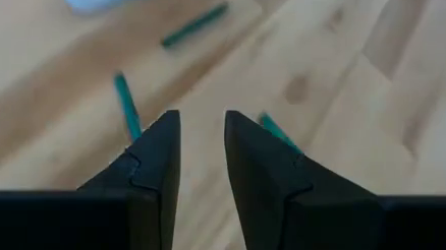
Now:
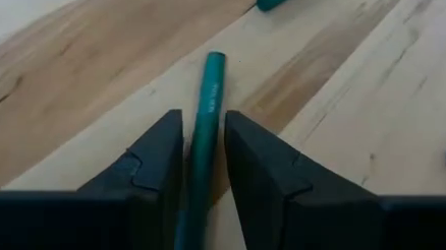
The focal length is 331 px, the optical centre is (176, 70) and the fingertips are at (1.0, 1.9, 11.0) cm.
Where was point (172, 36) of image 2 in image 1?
[114, 65]
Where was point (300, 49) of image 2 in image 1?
[186, 66]
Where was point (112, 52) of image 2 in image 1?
[82, 78]
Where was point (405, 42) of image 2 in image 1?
[248, 60]
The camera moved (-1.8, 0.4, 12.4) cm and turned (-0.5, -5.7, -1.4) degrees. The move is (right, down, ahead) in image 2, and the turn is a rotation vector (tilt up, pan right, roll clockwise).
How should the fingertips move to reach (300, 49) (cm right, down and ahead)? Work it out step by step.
Match in image 1: (186, 66)
Lens distortion: small
With the camera's turn undone = (186, 66) rotated by (0.5, 5.7, 1.4) degrees = (219, 64)
Disparity in x = 219 - 300 = -81 px
Pixels from centre = 219 - 176 = 43 px
Depth = (focal length · move right - pixels from centre · move ahead) / disparity = (331 · (-1.8) - 43 · 12.4) / (-81) = (-595.8 - 533.2) / (-81) = -1129 / (-81) = 13.9 cm
Right of the camera = (x - centre x) · depth / focal length = (300 - 176) · 13.9 / 331 = 5.2 cm
Down from the camera = (y - centre y) · depth / focal length = (49 - 70) · 13.9 / 331 = -0.9 cm
Offset = (right, down, depth) - fingertips = (5.2, -0.9, 13.9) - (1.0, 1.9, 11.0) = (4.2, -2.8, 2.9) cm
Between the fingers? no
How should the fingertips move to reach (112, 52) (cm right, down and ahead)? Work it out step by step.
Match in image 1: (82, 78)
Lens distortion: small, but the point shifts too little to triangulate reliably
Depth ≈ 11.5 cm
Right of the camera = (x - centre x) · depth / focal length = (112 - 176) · 11.5 / 331 = -2.2 cm
Down from the camera = (y - centre y) · depth / focal length = (52 - 70) · 11.5 / 331 = -0.6 cm
Offset = (right, down, depth) - fingertips = (-2.2, -0.6, 11.5) - (1.0, 1.9, 11.0) = (-3.2, -2.5, 0.5) cm
Between the fingers? no
